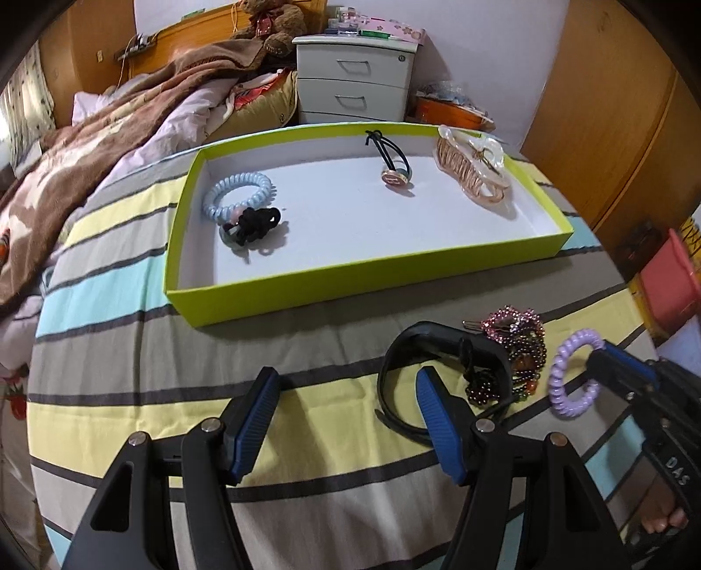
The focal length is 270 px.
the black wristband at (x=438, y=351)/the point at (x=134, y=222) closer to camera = black wristband at (x=438, y=351)
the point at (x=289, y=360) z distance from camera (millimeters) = 127
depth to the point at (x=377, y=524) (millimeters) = 89
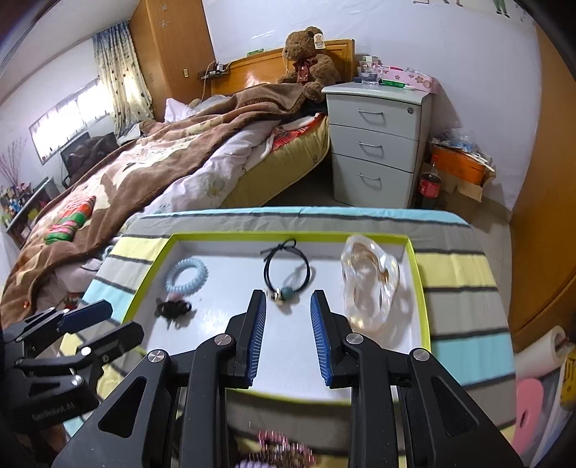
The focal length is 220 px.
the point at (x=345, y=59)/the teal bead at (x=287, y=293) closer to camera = teal bead at (x=287, y=293)
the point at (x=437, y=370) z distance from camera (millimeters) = 54
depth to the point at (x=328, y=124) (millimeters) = 843
